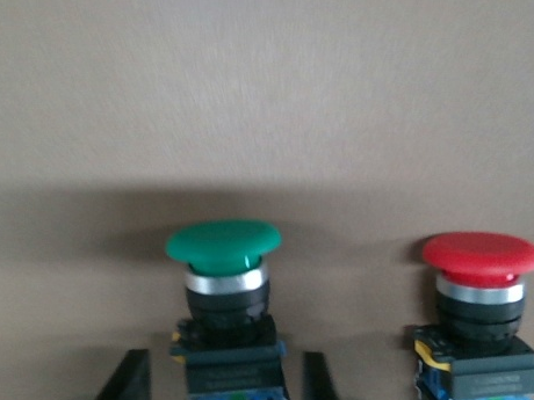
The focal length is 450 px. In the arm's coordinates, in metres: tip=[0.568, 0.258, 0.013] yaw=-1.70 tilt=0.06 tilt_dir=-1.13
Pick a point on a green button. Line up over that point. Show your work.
Green button: at (224, 333)
Spot straight below the gripper: (228, 376)
Offset right in the image ≈ -0.001 m
Offset up in the image ≈ 0.018 m
Image right, in the arm's axes = (cos(yaw), sin(yaw)) = (cos(-1.70), sin(-1.70)) = (-0.129, -0.992)
Image up, in the arm's axes = (-sin(yaw), cos(yaw)) = (0.992, -0.129)
Move = offset right × image right + offset up × image up = -0.001 × (-0.129, -0.992) + 0.018 × (0.992, -0.129) = (0.018, -0.001) m
Target = tip + move = (0.568, 0.258) + (0.018, -0.001) = (0.586, 0.257) m
Distance to move = √(0.018² + (-0.001)²) = 0.018 m
Already lined up (within 0.02 m)? 0.018 < 0.02, so yes
